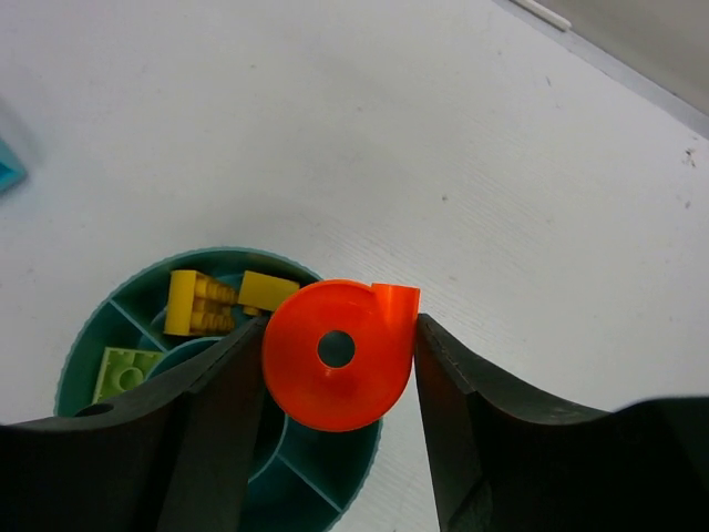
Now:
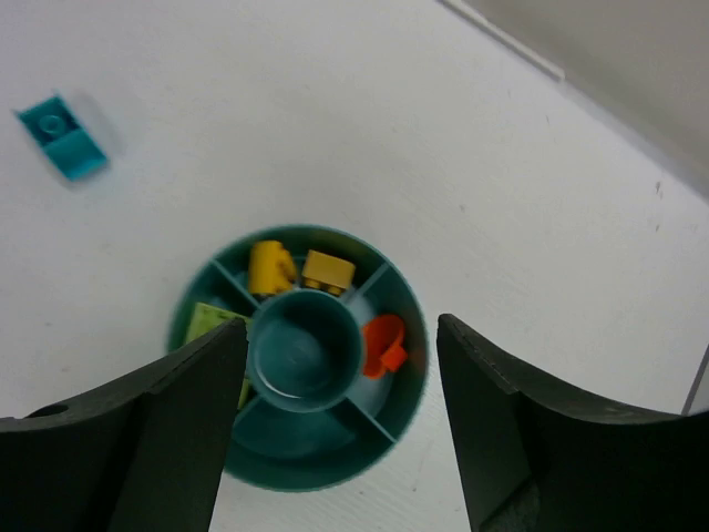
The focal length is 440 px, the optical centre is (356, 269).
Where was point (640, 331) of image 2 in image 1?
[667, 332]
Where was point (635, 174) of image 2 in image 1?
[659, 140]
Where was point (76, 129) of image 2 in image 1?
out of view
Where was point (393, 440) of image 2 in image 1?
[339, 511]
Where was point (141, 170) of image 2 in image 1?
[63, 181]
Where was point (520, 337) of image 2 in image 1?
[517, 348]
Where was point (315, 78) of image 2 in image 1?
[262, 54]
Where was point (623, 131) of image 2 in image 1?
[644, 87]
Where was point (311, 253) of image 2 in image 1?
[247, 274]
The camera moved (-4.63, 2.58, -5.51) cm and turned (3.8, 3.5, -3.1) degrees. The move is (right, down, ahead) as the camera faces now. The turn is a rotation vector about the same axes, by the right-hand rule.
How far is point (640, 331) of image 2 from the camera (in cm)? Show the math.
Same point in image 1: (667, 332)
Lens distortion: small
Corrected for the turn = (667, 332) rotated by (-3.8, -3.5, 3.1) degrees = (627, 375)
Parallax in y = 375 - 331 = 44 px
Pixels from centre = 375 - 269 = 106 px
Depth = (focal length × move down - pixels from centre × move ahead) / parallax = (440 × 2.58 - 106 × (-5.51)) / 44 = (1135.2 - (-584.06)) / 44 = 1719.26 / 44 = 39.1 cm
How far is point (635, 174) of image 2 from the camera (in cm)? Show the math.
Same point in image 1: (659, 140)
Lens distortion: small
Corrected for the turn = (659, 140) rotated by (-3.8, -3.5, 3.1) degrees = (622, 190)
Parallax in y = 190 - 174 = 16 px
Pixels from centre = 190 - 269 = -79 px
Depth = (focal length × move down - pixels from centre × move ahead) / parallax = (440 × 2.58 - (-79) × (-5.51)) / 16 = (1135.2 - 435.29) / 16 = 699.91 / 16 = 43.7 cm
